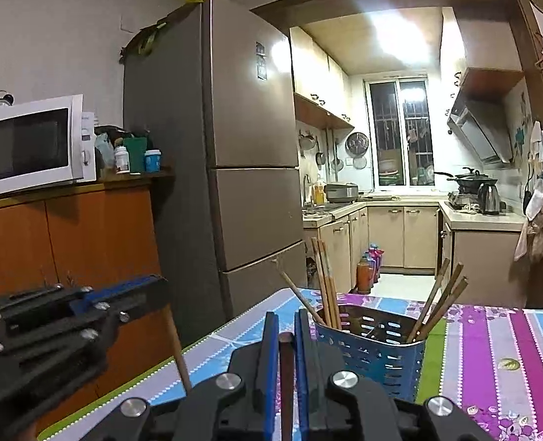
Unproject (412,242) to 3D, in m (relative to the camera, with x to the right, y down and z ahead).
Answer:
(1.462, 0.211, 2.937)

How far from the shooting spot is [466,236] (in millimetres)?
1435

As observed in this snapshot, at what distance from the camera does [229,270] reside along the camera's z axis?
103.6 cm

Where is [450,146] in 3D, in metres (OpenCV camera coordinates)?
(2.023, -0.899, 3.001)

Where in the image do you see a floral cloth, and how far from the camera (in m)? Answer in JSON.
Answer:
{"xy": [519, 367], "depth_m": 0.343}

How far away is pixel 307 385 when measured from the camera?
76 mm

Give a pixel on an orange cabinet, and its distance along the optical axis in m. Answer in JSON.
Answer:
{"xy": [86, 243], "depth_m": 0.822}

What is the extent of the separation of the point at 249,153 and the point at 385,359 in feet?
3.100

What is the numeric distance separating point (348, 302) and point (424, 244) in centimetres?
251.8

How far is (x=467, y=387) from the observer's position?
1.126 ft

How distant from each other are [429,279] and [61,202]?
3076 mm

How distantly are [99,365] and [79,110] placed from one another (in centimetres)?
81.7

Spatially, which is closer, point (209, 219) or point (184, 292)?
point (209, 219)

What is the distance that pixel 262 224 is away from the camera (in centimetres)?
119.1

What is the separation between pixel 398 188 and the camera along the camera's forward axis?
340.9cm

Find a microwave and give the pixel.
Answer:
[29,146]

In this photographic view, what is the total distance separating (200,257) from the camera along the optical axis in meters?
1.086

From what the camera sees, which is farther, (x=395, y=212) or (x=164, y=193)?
(x=395, y=212)

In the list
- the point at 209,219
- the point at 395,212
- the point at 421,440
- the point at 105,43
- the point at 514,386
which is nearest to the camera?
the point at 421,440

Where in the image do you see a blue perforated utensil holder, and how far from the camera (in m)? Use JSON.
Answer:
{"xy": [378, 357], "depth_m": 0.304}

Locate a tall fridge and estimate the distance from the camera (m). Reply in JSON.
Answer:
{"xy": [246, 158], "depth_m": 1.113}

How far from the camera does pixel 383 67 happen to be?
3.070 m
